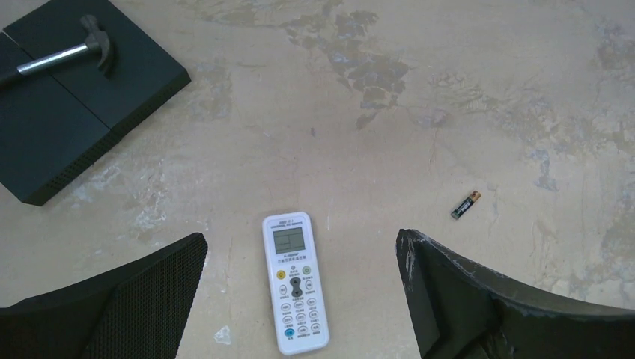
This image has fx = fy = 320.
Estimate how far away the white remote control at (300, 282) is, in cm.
30.1
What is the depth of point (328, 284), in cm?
33.6
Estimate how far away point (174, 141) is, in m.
0.352
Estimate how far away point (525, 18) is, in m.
0.470
